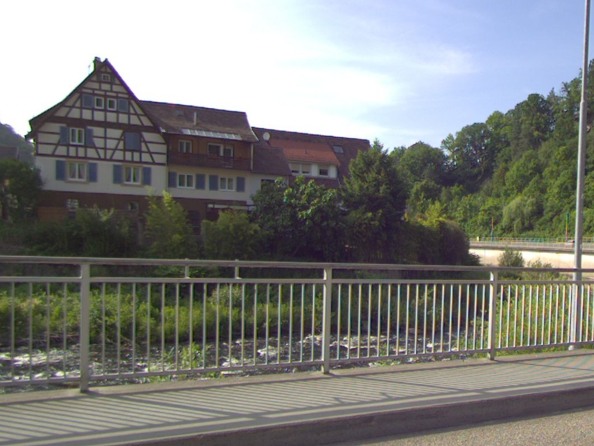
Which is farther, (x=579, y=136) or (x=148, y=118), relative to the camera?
(x=148, y=118)

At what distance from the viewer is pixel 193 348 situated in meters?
6.96

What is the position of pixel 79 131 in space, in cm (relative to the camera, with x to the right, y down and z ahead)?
(-1595, -653, 4876)

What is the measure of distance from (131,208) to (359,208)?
1764 centimetres

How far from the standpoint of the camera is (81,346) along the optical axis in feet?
18.8

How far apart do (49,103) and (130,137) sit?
5.69 metres

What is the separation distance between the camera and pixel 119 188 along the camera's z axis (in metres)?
49.6

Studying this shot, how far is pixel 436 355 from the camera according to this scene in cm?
731

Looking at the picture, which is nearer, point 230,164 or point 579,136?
point 579,136

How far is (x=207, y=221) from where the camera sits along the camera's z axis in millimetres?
44511

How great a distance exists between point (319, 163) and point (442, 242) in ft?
54.4

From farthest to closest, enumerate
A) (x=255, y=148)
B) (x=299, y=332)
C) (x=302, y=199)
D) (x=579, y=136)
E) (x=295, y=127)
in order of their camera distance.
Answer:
(x=295, y=127), (x=255, y=148), (x=302, y=199), (x=579, y=136), (x=299, y=332)

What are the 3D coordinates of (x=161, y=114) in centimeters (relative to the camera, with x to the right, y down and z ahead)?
(-1069, -848, 5163)

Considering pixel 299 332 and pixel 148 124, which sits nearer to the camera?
pixel 299 332

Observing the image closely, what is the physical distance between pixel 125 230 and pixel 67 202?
1038 centimetres

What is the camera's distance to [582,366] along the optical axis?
673 cm

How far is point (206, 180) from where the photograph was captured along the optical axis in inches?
2057

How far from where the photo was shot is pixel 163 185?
5072 centimetres

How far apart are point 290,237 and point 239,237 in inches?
271

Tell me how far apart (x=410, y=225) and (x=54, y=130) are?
29.6 m

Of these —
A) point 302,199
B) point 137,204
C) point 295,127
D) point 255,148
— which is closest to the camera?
point 302,199

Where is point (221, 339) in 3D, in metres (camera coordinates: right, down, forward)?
(-0.73, 1.13, 6.08)

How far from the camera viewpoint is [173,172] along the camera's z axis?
5125 cm
